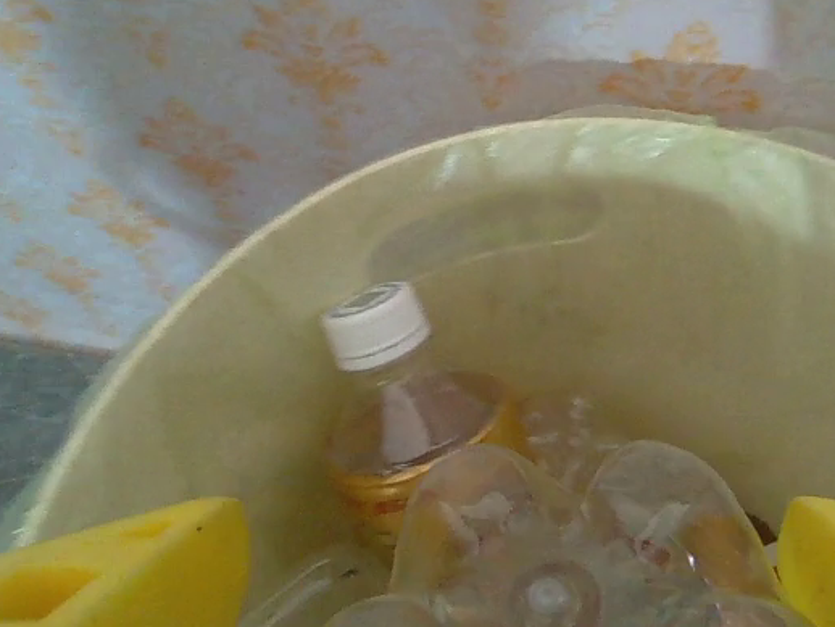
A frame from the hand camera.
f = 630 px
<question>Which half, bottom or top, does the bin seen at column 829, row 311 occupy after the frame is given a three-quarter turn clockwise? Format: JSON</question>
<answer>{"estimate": "top"}</answer>
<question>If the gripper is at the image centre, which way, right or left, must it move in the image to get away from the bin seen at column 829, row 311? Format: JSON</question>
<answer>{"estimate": "left"}</answer>
